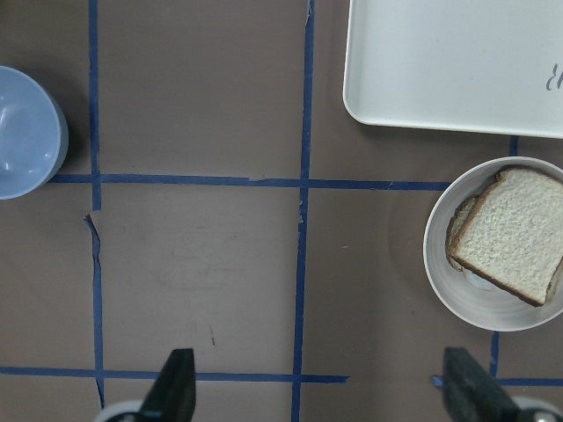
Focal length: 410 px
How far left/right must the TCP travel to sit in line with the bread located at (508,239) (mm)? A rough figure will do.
Right by 235 millimeters.
